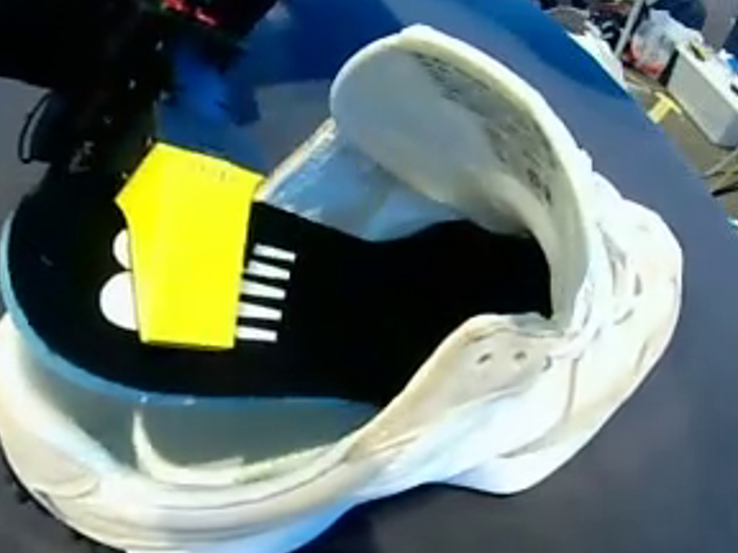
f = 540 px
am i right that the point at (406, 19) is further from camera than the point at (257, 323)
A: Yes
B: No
A
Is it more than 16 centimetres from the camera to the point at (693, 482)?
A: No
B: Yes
B
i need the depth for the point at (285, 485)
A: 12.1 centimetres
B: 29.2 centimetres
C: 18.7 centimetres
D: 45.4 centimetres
A
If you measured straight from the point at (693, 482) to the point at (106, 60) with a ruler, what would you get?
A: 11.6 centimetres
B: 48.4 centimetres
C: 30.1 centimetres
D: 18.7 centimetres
C
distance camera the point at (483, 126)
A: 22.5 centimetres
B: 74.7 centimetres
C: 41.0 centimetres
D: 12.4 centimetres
D
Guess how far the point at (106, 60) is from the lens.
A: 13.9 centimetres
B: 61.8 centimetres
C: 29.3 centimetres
A
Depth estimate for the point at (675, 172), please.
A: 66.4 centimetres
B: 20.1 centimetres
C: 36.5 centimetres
C
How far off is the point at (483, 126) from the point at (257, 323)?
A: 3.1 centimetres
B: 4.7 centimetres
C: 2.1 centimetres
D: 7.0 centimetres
D
